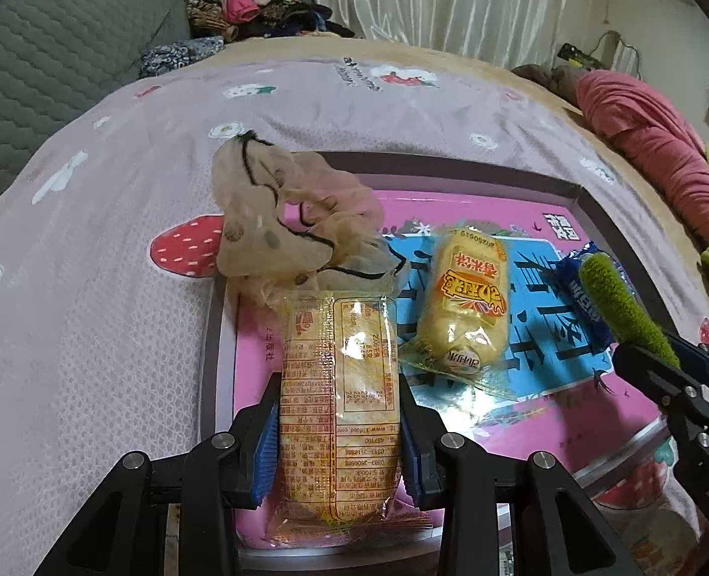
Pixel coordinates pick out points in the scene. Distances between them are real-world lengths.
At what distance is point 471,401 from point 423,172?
16.6 cm

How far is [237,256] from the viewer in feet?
0.39

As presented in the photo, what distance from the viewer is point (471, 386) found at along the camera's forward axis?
0.14 metres

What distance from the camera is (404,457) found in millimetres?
83

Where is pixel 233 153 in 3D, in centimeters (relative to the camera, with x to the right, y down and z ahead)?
(-5.5, -6.2, 12.5)

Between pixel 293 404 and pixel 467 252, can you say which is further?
pixel 467 252

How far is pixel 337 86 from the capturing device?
14.76 inches

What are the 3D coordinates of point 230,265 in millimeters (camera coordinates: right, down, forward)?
(-51, -10, 121)

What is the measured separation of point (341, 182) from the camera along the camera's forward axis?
0.16 m

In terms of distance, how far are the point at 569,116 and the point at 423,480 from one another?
1.02 meters

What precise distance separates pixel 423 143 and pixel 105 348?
0.30 meters

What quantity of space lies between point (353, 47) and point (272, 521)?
112.2 cm

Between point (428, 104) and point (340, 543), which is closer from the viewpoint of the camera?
point (340, 543)

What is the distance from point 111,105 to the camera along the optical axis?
34.7cm

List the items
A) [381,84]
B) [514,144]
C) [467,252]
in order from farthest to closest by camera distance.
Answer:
[381,84] > [514,144] > [467,252]

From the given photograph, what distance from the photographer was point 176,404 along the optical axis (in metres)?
0.12

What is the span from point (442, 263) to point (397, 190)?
98 mm

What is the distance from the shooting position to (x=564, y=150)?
1.159ft

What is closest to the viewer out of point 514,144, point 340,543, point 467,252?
point 340,543

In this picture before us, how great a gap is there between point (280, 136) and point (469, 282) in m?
0.21

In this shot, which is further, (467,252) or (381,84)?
(381,84)

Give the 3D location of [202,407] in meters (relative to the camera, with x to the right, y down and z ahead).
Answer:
(-0.053, 0.042, 0.094)

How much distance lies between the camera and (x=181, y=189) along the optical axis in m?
0.20
